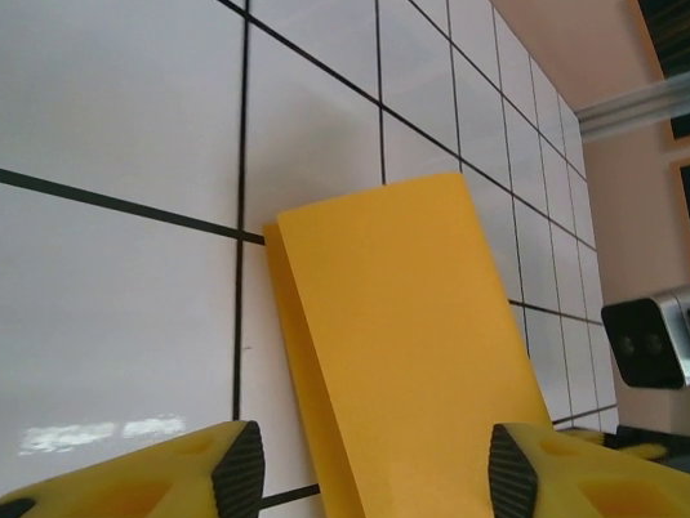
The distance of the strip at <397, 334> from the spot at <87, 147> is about 12 cm.
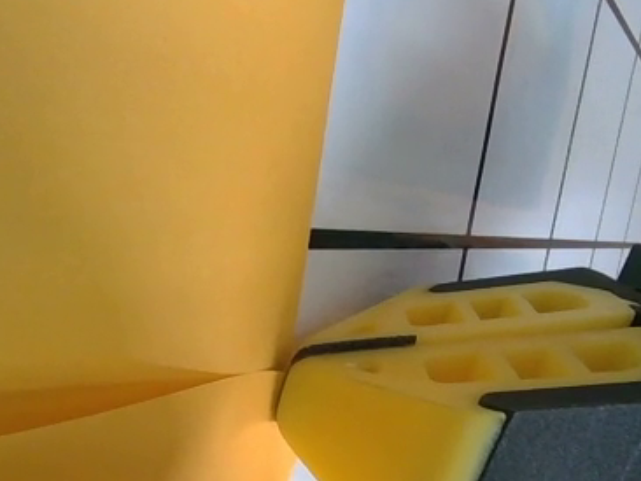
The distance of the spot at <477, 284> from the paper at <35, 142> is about 10 cm.
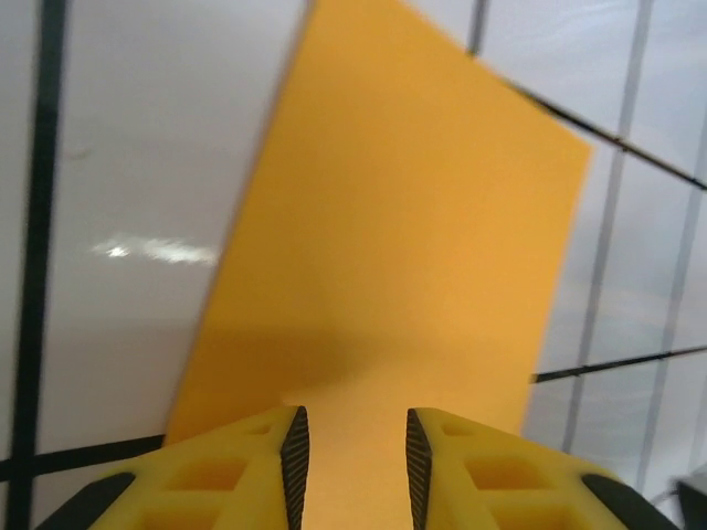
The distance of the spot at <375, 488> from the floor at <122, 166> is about 11 cm.
